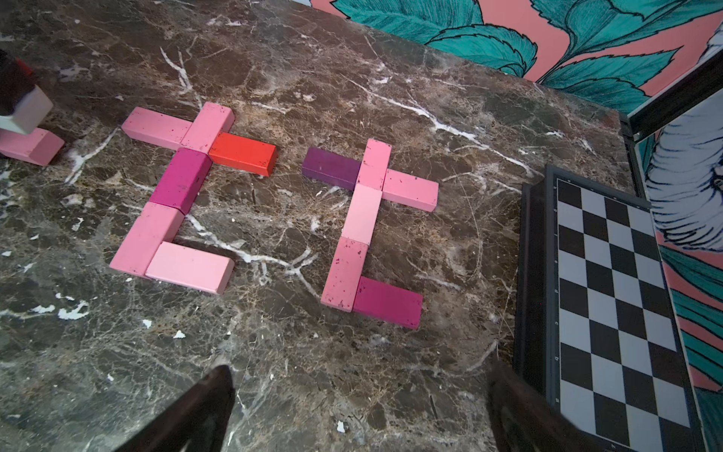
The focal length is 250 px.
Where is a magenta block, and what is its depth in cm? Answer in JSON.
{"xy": [382, 302], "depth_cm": 22.8}
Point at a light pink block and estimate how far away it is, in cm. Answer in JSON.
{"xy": [345, 272], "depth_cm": 23.3}
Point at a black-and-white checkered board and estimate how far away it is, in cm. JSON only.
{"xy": [626, 396], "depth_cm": 20.5}
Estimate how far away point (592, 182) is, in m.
0.286
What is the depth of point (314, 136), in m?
0.301
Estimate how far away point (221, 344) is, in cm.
21.1
